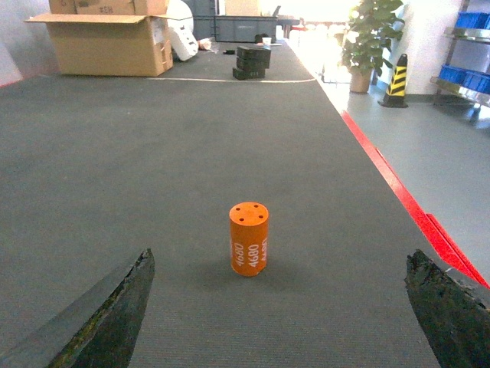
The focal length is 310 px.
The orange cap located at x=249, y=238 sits 34 cm from the camera.
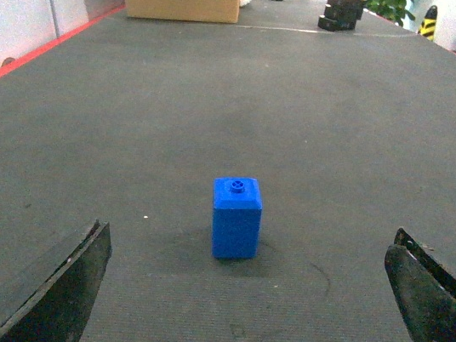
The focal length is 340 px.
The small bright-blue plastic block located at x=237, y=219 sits 32 cm from the camera.
